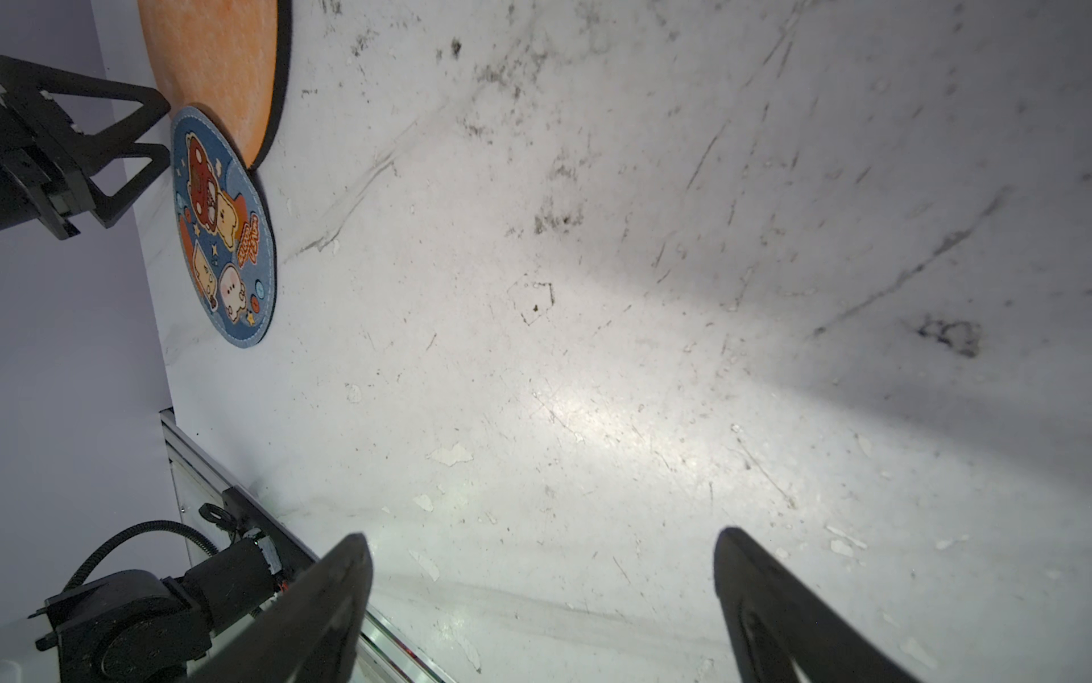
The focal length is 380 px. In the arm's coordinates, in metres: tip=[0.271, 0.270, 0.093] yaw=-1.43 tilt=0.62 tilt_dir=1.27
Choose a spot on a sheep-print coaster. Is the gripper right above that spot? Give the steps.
Sheep-print coaster: pixel (225, 233)
Spot straight below the gripper: (644, 432)
Gap right in the picture: about -0.354 m
Gap up in the picture: about 0.079 m
Picture right, in the arm's axes = (cos(yaw), sin(yaw)) = (cos(-1.43), sin(-1.43)) = (0.140, -0.990)
Picture up, in the arm's axes = (-sin(yaw), cos(yaw)) = (0.990, 0.140)
Move = gap right * picture right + gap up * picture up = -0.354 * (0.140, -0.990) + 0.079 * (0.990, 0.140) = (0.029, 0.362) m
New position = tip + move = (0.271, 0.270) + (0.029, 0.362) = (0.300, 0.632) m
Distance to move = sqrt(0.029^2 + 0.362^2) = 0.363 m
Lined up (within 0.02 m)? 0.363 >= 0.02, so no
